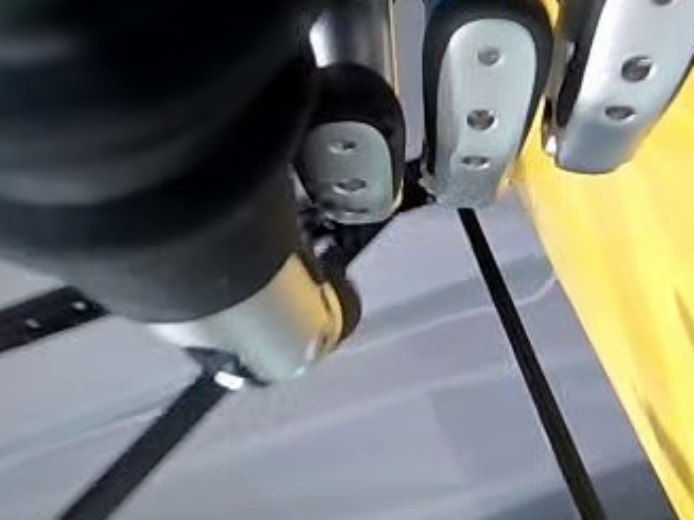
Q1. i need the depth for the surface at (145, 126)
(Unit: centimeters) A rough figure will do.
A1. 6 cm.

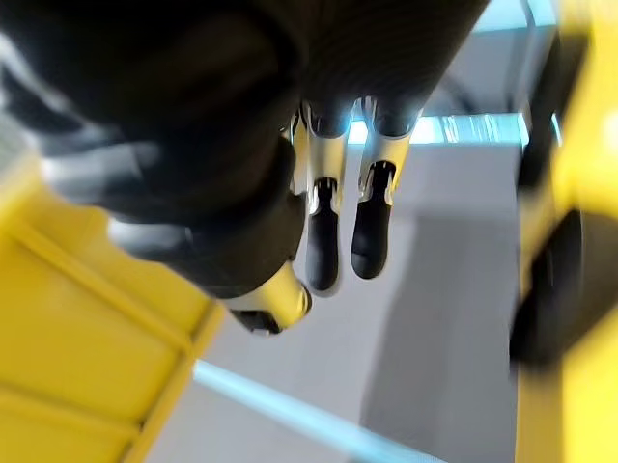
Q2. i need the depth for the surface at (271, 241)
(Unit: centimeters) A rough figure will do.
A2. 9 cm.

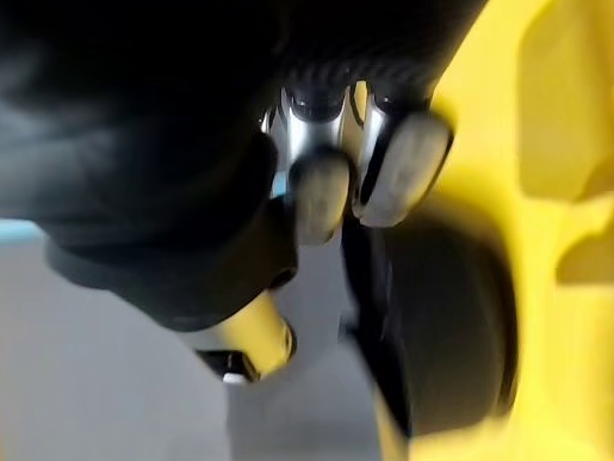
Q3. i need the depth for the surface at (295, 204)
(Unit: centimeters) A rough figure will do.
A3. 11 cm.

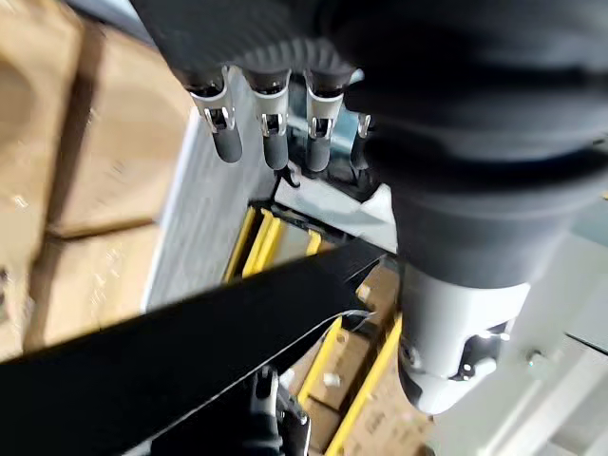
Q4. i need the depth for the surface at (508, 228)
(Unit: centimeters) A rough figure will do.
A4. 7 cm.

